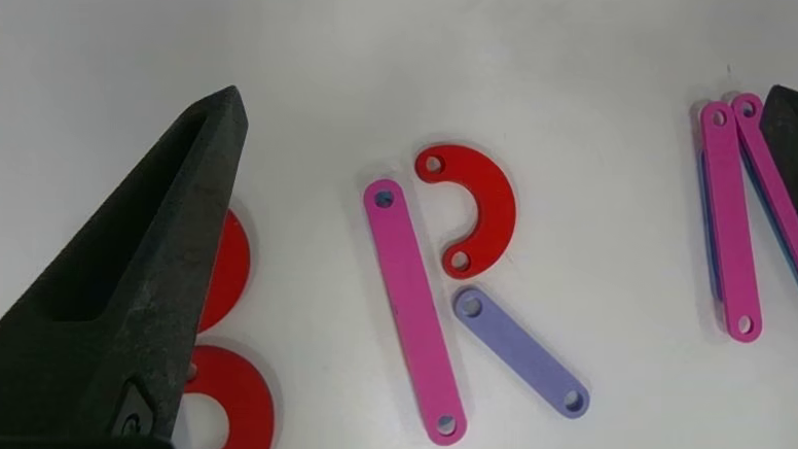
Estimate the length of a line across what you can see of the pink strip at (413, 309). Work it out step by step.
Physical span ≈ 13.1 cm
Edge pixels: (379, 181), (450, 444)
Span in pixels = √((450 − 379)² + (444 − 181)²) = 272 px
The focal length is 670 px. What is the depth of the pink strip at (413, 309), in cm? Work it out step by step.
Distance = focal length × physical span ÷ span in pixels = 670 × 13.1 ÷ 272 = 32.3 cm
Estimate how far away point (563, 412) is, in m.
0.335
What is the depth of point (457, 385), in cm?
33.0
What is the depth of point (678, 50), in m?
0.381
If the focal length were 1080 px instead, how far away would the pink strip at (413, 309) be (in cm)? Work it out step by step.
Distance = focal length × physical span ÷ span in pixels = 1080 × 13.1 ÷ 272 = 52.0 cm
